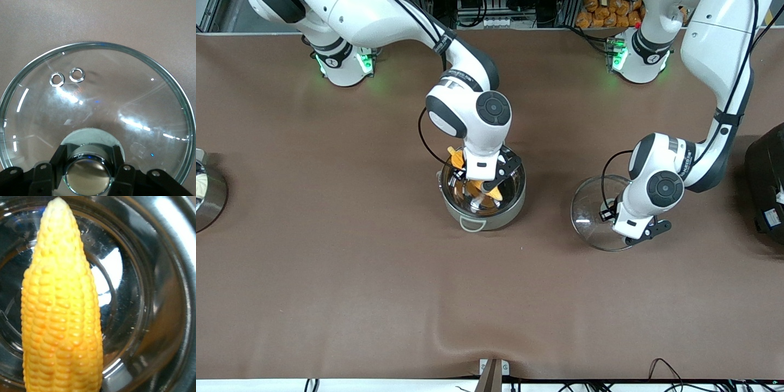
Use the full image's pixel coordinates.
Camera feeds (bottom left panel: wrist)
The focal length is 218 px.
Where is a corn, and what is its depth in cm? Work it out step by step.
Position in the image: (62, 331)
Edges: (21, 319), (99, 316)
Size in the image = √((99 − 21)² + (319 − 316)²) = 78 px
Actual size ≈ 3.9 cm
Distance = focal length × actual size / size in the image = 218 × 3.9 / 78 = 10.9 cm
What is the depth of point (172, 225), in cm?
12.8
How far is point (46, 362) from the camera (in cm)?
10.3
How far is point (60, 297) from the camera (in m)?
0.099
